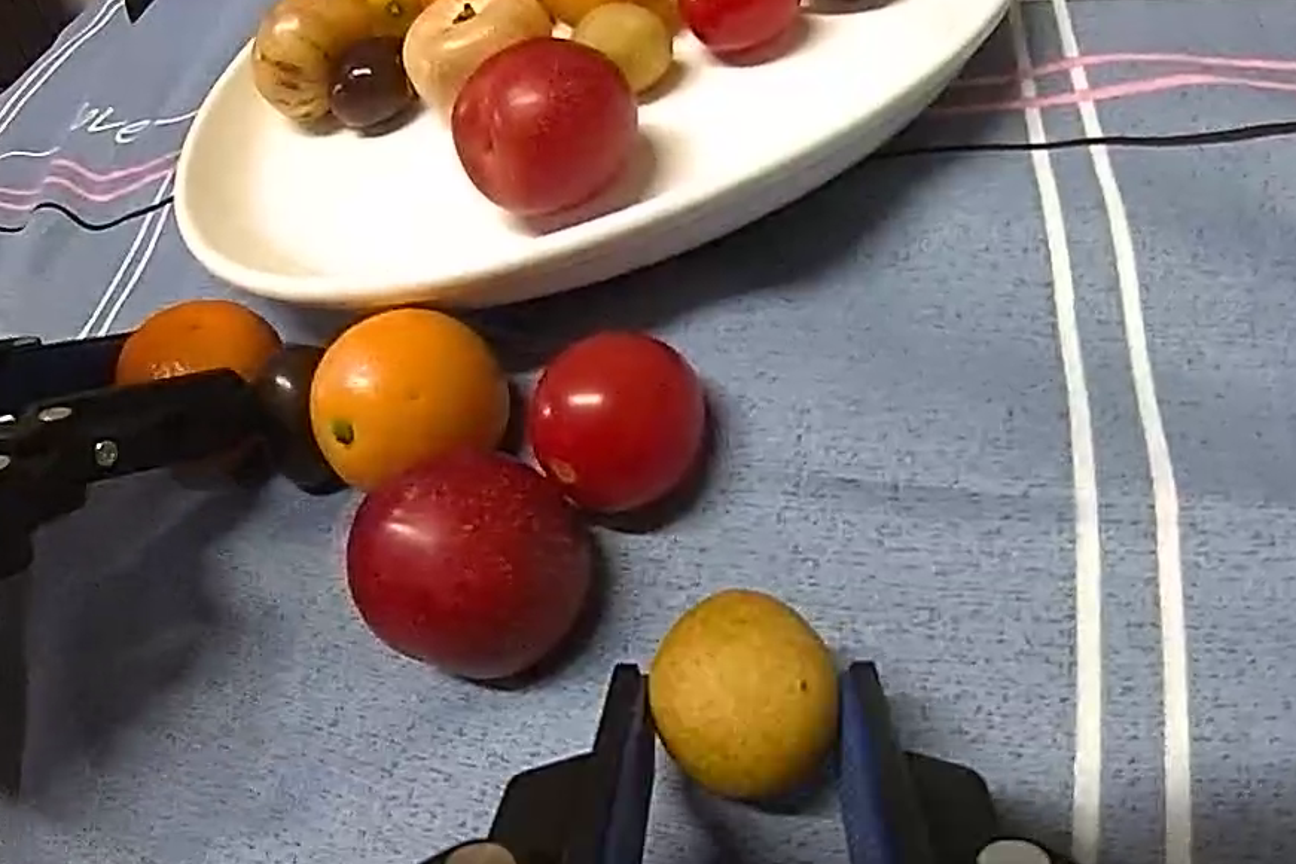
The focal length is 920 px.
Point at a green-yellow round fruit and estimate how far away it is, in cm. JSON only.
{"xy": [741, 687], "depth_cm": 10.8}
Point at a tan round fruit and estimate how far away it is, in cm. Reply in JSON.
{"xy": [625, 30], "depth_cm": 21.6}
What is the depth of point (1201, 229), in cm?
16.7
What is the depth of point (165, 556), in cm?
18.4
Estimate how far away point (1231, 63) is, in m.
0.190
